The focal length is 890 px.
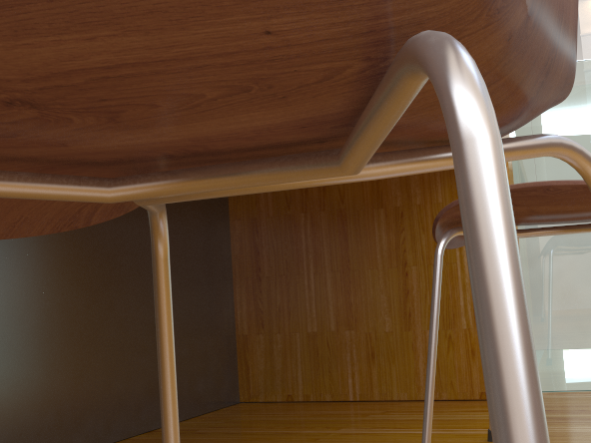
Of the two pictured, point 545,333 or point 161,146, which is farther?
point 545,333

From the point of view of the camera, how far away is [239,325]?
226cm

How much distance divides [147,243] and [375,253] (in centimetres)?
54

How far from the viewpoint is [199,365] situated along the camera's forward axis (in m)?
2.10

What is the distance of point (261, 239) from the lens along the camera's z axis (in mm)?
2242

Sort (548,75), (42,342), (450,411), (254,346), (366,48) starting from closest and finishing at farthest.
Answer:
(366,48), (548,75), (42,342), (450,411), (254,346)

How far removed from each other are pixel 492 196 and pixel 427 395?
1009 mm

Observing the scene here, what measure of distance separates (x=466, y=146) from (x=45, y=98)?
0.51ft

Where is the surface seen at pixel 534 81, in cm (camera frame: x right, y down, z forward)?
(11, -6, 39)

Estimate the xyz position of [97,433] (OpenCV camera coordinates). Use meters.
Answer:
(-0.38, 0.41, 1.75)

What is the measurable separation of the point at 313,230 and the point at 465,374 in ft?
1.65

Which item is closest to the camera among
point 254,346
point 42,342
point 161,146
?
point 161,146

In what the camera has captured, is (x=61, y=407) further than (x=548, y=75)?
Yes

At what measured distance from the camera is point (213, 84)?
28cm

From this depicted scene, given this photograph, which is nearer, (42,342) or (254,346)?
(42,342)

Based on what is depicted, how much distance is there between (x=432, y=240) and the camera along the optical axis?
6.72 ft

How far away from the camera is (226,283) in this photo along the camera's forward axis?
2242mm

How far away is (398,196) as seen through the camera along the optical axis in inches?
82.2

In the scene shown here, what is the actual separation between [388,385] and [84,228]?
31.6 inches

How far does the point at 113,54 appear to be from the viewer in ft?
0.86

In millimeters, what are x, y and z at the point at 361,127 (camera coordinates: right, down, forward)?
(24, -34, 315)

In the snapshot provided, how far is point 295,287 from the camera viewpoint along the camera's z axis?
7.21ft

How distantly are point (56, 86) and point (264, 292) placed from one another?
196 centimetres
